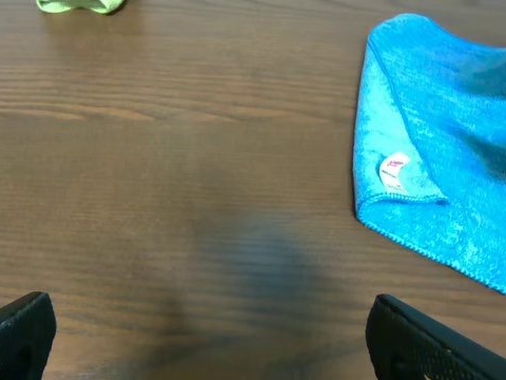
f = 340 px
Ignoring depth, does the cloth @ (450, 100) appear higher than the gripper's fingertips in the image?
yes
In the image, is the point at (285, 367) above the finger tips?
no
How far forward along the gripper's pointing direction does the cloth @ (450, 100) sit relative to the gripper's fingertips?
0.264 metres
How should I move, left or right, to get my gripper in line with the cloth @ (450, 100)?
right
